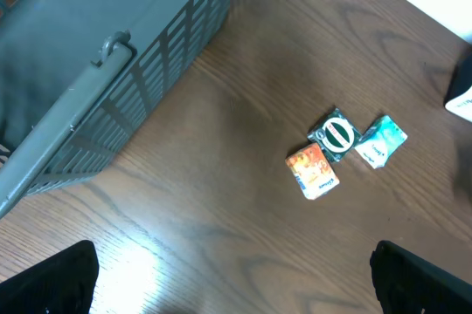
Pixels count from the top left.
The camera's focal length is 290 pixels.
In the end effector frame, the vertical misalignment between the approach axis and the basket at pixel (x=50, y=112) is 0.020 m up.
The side offset from the fingertips to the basket at pixel (x=50, y=112) works out to 0.113 m to the left.
The axial distance from the jaws to the basket at pixel (x=50, y=112) is 0.100 m.
The gap from the gripper tips to the package at pixel (x=308, y=165) is around 0.354 m.
Taken left-right from the claw, the packet at pixel (x=384, y=138) is located 0.243 m to the right.
The approach-axis offset between the TCP and the packet at pixel (x=384, y=138) is 0.349 m.
